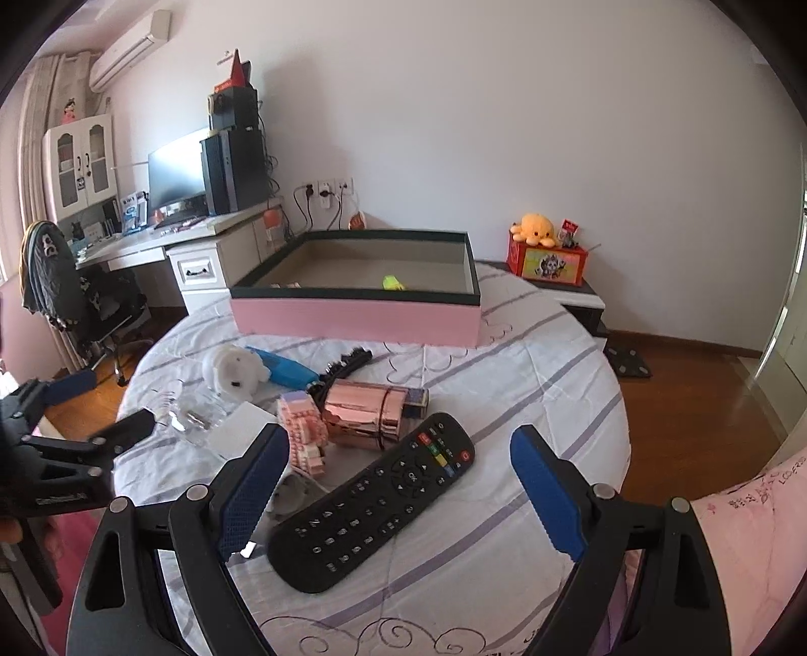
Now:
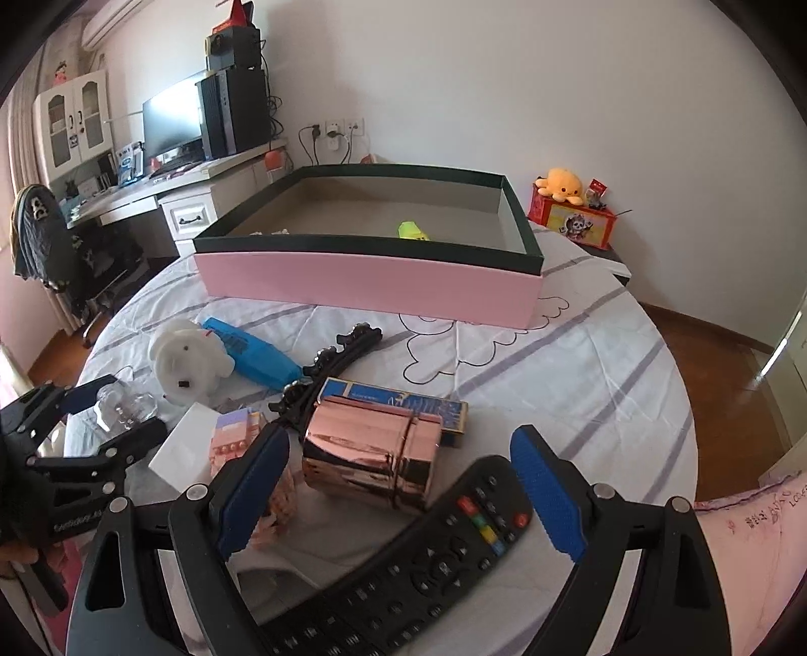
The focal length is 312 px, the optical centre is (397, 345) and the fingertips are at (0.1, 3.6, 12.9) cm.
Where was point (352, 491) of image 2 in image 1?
[354, 436]
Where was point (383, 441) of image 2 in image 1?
[371, 402]
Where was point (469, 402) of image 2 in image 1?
[430, 391]
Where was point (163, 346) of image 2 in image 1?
[222, 357]
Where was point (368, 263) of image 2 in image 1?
[361, 307]
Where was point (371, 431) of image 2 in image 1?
[364, 398]
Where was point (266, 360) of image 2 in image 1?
[293, 371]
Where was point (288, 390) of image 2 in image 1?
[310, 388]
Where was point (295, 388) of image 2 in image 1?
[315, 387]
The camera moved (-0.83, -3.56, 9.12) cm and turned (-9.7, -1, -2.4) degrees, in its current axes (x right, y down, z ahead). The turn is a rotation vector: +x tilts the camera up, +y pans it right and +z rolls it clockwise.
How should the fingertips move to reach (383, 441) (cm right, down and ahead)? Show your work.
Match in image 1: (371, 402)
Lens distortion: small
Corrected for the turn = (371, 402) rotated by (9.7, 1, 2.4) degrees = (376, 348)
Disparity in y = 348 - 441 = -93 px
Pixels from centre = 348 - 345 = 3 px
Depth = (focal length * move down - pixels from centre * move ahead) / disparity = (312 * (-3.56) - 3 * 9.12) / (-93) = (-1110.72 - 27.36) / (-93) = -1138.08 / (-93) = 12.2 cm
Right of the camera = (x - centre x) * depth / focal length = (383 - 397) * 12.2 / 312 = -0.5 cm
Down from the camera = (y - centre y) * depth / focal length = (441 - 345) * 12.2 / 312 = 3.8 cm
From the fingertips = (right, down, depth) - fingertips = (-0.5, 3.8, 12.2) - (0.1, 3.6, 12.9) = (-0.6, 0.2, -0.7) cm
Between the fingers? yes
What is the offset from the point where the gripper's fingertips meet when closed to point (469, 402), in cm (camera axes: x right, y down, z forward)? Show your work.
Match in image 1: (430, 391)
Lens distortion: small
Corrected for the turn = (430, 391) rotated by (9.7, 1, 2.4) degrees = (434, 339)
Disparity in y = 339 - 402 = -63 px
Pixels from centre = 339 - 345 = -6 px
Depth = (focal length * move down - pixels from centre * move ahead) / disparity = (312 * (-3.56) - (-6) * 9.12) / (-63) = (-1110.72 - (-54.72)) / (-63) = -1056 / (-63) = 16.8 cm
Right of the camera: about 4.0 cm
Down from the camera: about 3.2 cm
From the fingertips = (right, down, depth) - fingertips = (4.0, 3.2, 16.8) - (0.1, 3.6, 12.9) = (3.9, -0.4, 3.9) cm
Between the fingers? no
